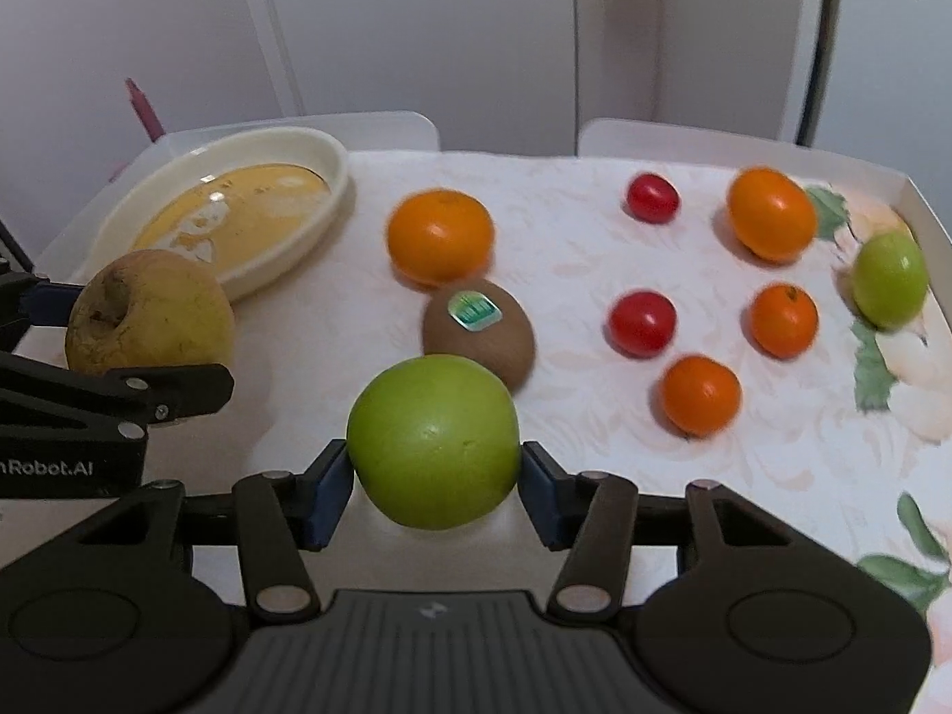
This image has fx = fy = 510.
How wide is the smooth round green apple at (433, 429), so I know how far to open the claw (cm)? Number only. 4.4
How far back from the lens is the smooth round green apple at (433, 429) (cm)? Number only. 12.0
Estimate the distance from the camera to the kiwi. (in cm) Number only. 20.9
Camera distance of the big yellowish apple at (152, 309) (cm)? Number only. 15.8
